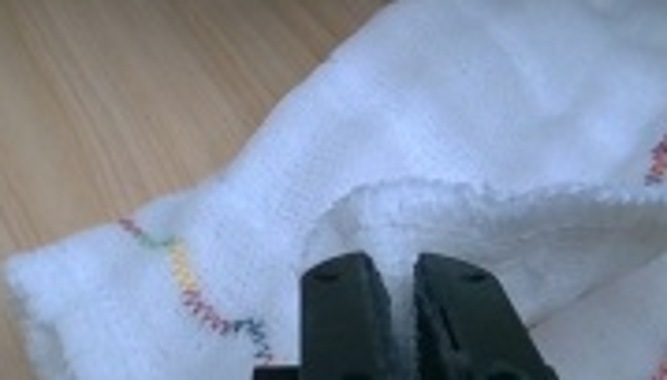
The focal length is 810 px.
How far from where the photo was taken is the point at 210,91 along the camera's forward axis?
0.738ft

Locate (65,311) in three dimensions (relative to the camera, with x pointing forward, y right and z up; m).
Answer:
(0.168, -0.056, -0.025)

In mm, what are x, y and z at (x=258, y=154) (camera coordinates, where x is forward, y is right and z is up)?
(197, -18, 8)

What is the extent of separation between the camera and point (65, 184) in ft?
0.648

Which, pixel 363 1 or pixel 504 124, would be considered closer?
pixel 504 124

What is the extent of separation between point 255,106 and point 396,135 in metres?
0.043

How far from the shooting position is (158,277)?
0.176 metres

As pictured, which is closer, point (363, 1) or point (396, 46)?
point (396, 46)

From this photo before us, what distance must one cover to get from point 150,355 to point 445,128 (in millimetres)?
93

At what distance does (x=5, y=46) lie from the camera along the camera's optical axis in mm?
222

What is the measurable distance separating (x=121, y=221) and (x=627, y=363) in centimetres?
12.2

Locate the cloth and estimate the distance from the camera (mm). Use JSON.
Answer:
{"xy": [508, 98], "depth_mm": 217}

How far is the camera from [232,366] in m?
0.166

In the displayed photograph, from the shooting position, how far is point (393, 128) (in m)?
0.206

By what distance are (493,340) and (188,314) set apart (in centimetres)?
10.5

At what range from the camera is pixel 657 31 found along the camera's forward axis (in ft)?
0.768

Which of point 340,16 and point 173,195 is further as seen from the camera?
point 340,16

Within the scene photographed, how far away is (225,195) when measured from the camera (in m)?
0.190
